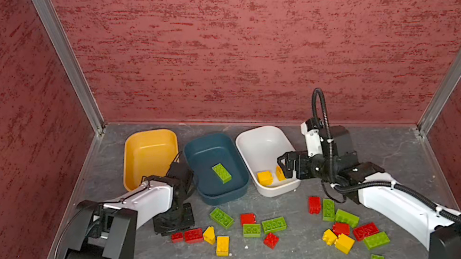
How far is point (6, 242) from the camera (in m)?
0.797
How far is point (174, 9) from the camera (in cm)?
93.3
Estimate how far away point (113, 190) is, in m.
1.062
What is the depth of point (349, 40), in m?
1.004
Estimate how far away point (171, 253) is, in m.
0.930
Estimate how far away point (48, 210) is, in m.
0.972
